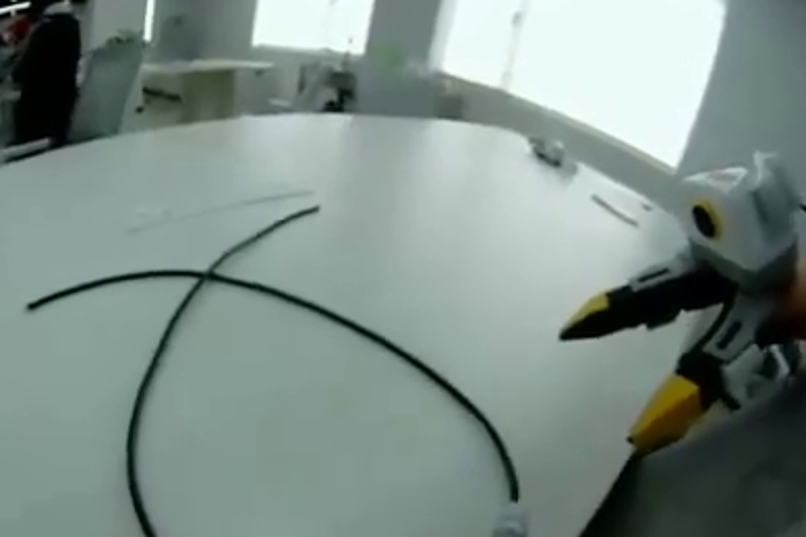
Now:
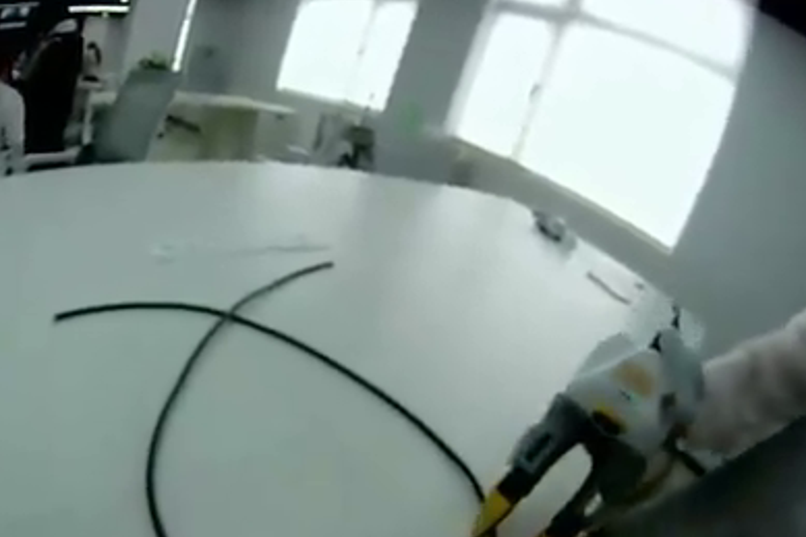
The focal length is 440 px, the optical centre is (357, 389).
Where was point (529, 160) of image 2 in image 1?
[518, 88]
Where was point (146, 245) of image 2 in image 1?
[120, 217]
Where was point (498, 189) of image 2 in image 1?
[489, 119]
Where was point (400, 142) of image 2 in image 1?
[384, 82]
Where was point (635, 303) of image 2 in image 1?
[643, 225]
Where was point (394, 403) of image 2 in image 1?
[394, 348]
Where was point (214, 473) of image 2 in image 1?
[199, 449]
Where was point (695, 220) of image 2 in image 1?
[696, 138]
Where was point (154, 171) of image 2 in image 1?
[125, 143]
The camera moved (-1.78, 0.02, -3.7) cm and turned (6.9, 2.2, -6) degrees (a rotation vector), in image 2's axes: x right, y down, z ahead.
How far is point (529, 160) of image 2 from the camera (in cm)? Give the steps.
In image 1: (518, 88)
Lens distortion: too large to triangulate
Depth by eye ≈ 223.6 cm
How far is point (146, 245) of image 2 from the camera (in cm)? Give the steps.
In image 1: (120, 217)
Lens distortion: too large to triangulate
Depth by eye ≈ 56.2 cm
